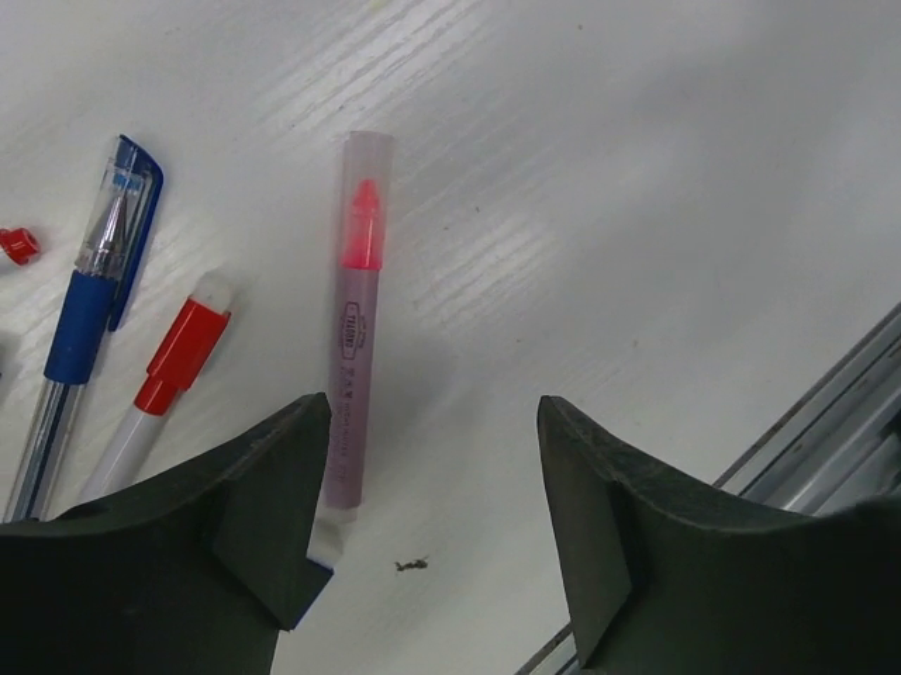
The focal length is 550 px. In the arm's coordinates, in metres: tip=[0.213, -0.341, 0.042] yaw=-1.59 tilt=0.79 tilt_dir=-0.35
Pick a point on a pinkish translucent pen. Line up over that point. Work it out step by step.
Pinkish translucent pen: pixel (368, 151)
Where the gripper would land: (406, 381)
Error right in the image ≈ -0.011 m
Error up in the image ≈ 0.071 m
Image right, in the arm's axes = (cos(yaw), sin(yaw)) = (cos(-1.59), sin(-1.59)) = (-0.019, -1.000)
Image up, in the arm's axes = (-sin(yaw), cos(yaw)) = (1.000, -0.019)
Move = error right · image right + error up · image up = -0.011 · (-0.019, -1.000) + 0.071 · (1.000, -0.019) = (0.071, 0.010) m
Target = tip + move = (0.213, -0.341) + (0.071, 0.010) = (0.284, -0.331) m
Length of the move = √(0.071² + 0.010²) = 0.072 m
Already lined up (within 0.02 m)? 0.072 ≥ 0.02, so no
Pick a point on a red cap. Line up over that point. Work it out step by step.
Red cap: pixel (20, 245)
Where the gripper would land: (406, 381)
Error right in the image ≈ -0.099 m
Error up in the image ≈ 0.043 m
Image right, in the arm's axes = (cos(yaw), sin(yaw)) = (cos(-1.59), sin(-1.59)) = (-0.019, -1.000)
Image up, in the arm's axes = (-sin(yaw), cos(yaw)) = (1.000, -0.019)
Move = error right · image right + error up · image up = -0.099 · (-0.019, -1.000) + 0.043 · (1.000, -0.019) = (0.045, 0.098) m
Target = tip + move = (0.213, -0.341) + (0.045, 0.098) = (0.258, -0.243) m
Length of the move = √(0.045² + 0.098²) = 0.108 m
Already lined up (within 0.02 m)? 0.108 ≥ 0.02, so no
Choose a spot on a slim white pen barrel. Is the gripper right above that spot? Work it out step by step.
Slim white pen barrel: pixel (130, 446)
Where the gripper would land: (406, 381)
Error right in the image ≈ -0.080 m
Error up in the image ≈ -0.012 m
Image right, in the arm's axes = (cos(yaw), sin(yaw)) = (cos(-1.59), sin(-1.59)) = (-0.019, -1.000)
Image up, in the arm's axes = (-sin(yaw), cos(yaw)) = (1.000, -0.019)
Move = error right · image right + error up · image up = -0.080 · (-0.019, -1.000) + (-0.012) · (1.000, -0.019) = (-0.010, 0.080) m
Target = tip + move = (0.213, -0.341) + (-0.010, 0.080) = (0.203, -0.261) m
Length of the move = √((-0.010)² + 0.080²) = 0.081 m
Lined up (within 0.02 m)? 0.081 ≥ 0.02, so no
